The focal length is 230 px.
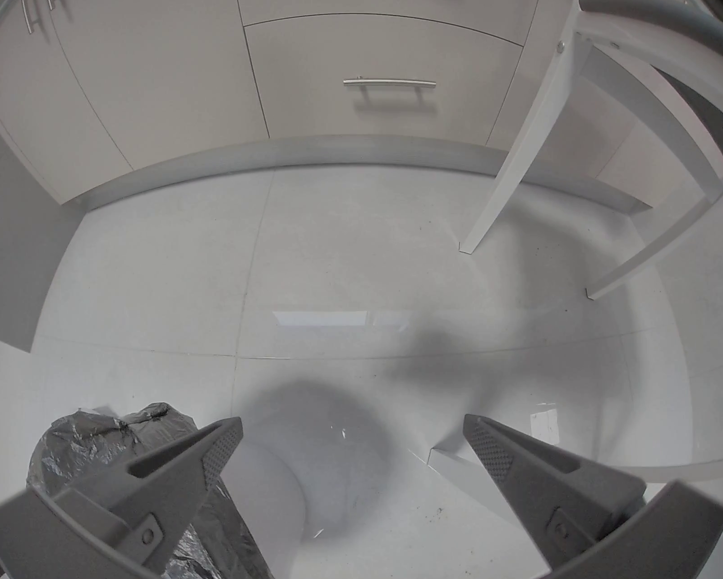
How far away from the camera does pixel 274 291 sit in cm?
38.1

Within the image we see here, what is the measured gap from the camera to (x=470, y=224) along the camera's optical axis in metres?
0.471

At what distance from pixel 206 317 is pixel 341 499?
35.7 cm

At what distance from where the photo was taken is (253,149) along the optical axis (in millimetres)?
471

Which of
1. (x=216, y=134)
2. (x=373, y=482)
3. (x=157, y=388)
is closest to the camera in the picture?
(x=373, y=482)

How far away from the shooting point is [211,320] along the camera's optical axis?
0.351 m

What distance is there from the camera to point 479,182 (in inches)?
21.40

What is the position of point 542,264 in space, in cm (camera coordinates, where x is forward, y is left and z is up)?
(43.9, -39.7, 5.9)

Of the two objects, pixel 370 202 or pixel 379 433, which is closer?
pixel 379 433

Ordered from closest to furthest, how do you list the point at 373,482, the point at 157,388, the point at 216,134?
the point at 373,482
the point at 157,388
the point at 216,134

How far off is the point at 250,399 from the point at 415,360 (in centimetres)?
25.5

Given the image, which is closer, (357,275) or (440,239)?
(357,275)

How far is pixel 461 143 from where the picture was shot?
0.452 metres

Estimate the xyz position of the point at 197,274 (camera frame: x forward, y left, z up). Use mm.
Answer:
(391, 316, 33)

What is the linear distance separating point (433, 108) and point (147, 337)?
2.249 ft

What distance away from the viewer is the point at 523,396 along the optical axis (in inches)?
12.45

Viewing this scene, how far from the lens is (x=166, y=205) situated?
0.481 meters

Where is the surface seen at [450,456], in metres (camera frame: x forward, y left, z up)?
(0.269, -0.127, -0.230)

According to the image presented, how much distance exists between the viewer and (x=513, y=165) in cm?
25.7

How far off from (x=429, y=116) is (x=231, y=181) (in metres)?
0.478

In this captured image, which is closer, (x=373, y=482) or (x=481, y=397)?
(x=373, y=482)

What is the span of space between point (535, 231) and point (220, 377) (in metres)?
0.715

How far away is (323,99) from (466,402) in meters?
0.561
